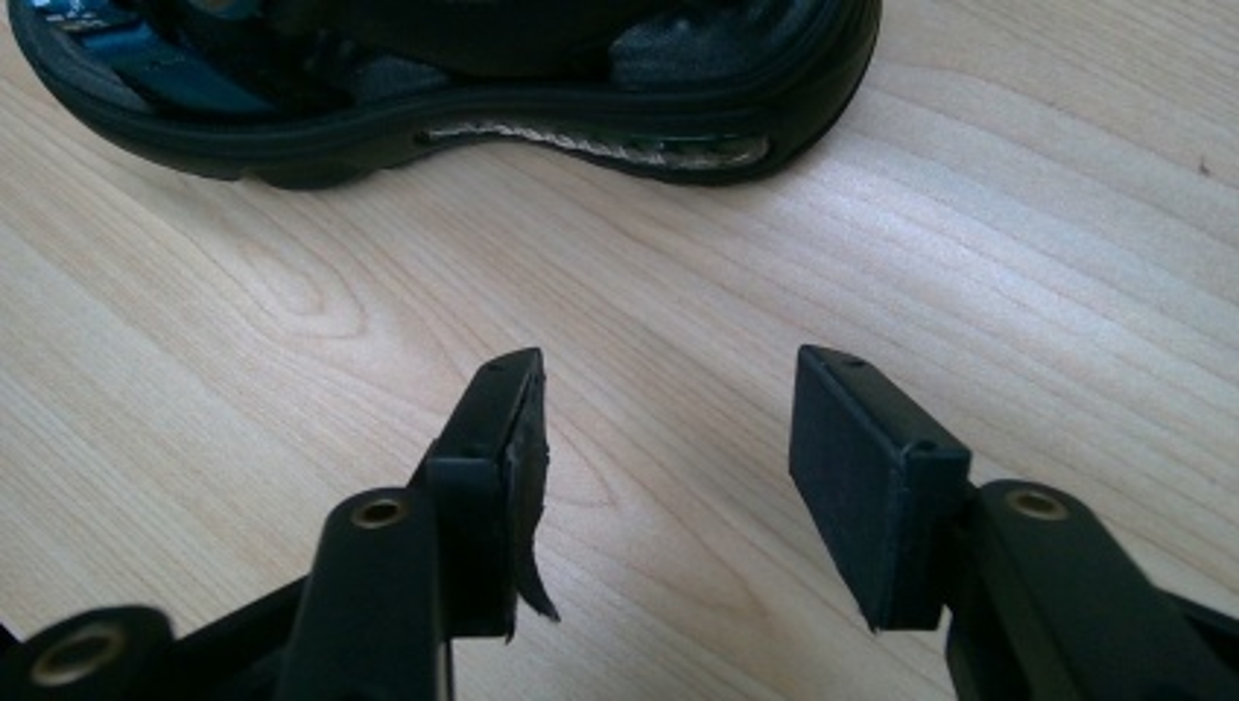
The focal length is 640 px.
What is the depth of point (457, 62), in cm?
11.9
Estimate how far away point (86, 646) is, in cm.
5.3
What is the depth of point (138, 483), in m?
0.165
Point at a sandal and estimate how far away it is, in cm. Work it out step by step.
Position in the image: (299, 94)
Opposite edges: (54, 93), (851, 93)
Apparent size = 851 - 54 = 797 px
Real size ≈ 17.7 cm
Distance from the camera = focal length × real size / apparent size = 640 × 17.7 / 797 = 14.2 cm
